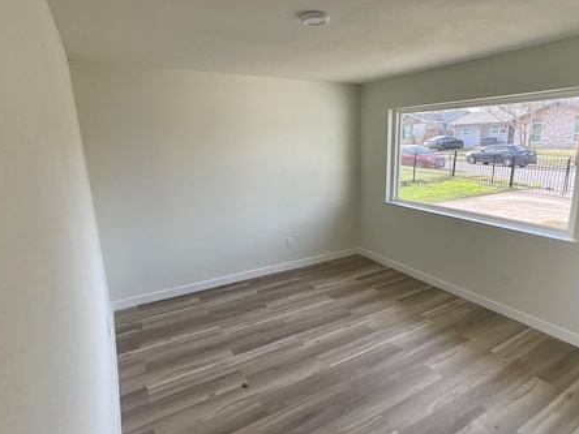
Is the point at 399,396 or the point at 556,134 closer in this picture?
the point at 399,396

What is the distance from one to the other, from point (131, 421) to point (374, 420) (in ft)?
4.75

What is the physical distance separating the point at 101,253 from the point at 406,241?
3149 millimetres

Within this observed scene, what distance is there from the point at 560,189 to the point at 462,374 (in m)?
1.66

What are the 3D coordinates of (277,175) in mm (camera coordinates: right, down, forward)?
(-126, -488, 4127)

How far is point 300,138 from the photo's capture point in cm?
417

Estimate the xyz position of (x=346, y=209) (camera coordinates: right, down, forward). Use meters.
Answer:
(0.79, -0.10, 4.69)

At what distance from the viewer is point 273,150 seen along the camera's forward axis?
13.3ft

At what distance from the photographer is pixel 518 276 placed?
9.51ft

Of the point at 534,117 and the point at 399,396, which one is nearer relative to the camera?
the point at 399,396

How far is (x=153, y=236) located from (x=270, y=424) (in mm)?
2252

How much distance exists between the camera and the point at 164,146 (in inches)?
138

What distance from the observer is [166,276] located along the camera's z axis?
12.4ft

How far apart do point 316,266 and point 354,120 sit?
1.95 m

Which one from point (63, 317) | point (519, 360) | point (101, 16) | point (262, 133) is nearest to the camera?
point (63, 317)

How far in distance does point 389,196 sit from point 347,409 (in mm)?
2762

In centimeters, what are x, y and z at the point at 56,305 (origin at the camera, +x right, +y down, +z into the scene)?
(-59, 23, 95)

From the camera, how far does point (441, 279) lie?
365 cm

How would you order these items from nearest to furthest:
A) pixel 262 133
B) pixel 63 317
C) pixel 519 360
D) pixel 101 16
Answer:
1. pixel 63 317
2. pixel 101 16
3. pixel 519 360
4. pixel 262 133

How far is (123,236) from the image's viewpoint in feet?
11.5

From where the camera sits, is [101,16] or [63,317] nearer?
[63,317]

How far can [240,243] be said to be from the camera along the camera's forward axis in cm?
408

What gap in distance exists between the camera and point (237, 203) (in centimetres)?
398
